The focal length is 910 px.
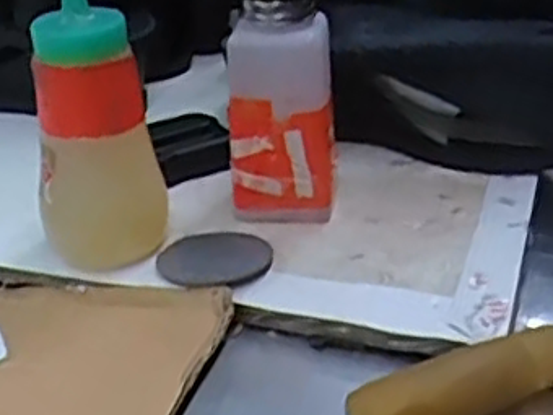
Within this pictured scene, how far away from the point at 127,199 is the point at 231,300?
0.07 m

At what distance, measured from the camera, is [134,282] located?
17.92 inches

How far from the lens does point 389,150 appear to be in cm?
56.2

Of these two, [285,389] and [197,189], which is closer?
[285,389]

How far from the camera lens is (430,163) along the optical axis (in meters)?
0.55

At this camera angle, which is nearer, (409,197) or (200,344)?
(200,344)

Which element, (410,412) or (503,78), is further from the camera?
(503,78)

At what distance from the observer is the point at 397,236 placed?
0.48 meters

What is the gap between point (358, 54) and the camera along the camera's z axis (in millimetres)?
522

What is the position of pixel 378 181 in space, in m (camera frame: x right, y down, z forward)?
(0.059, -0.015, 0.535)

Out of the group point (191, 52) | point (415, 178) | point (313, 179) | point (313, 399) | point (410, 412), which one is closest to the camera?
point (410, 412)

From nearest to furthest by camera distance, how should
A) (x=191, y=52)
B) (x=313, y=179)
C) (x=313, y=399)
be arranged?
(x=313, y=399) → (x=313, y=179) → (x=191, y=52)

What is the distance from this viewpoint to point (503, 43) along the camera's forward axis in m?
0.51

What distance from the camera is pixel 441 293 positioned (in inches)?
17.28

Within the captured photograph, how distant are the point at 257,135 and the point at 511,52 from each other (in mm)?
155

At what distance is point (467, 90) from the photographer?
53.0 centimetres

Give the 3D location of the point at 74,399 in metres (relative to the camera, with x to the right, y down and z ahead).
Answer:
(-0.088, 0.083, 0.396)

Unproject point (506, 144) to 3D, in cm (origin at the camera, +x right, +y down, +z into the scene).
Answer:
(13.9, -3.8, 55.3)

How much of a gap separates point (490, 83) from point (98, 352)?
0.27 metres

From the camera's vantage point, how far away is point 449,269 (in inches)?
17.82

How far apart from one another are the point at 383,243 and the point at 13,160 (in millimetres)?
245

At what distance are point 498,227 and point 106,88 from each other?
0.21m

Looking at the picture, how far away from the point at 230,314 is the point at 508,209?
0.549ft
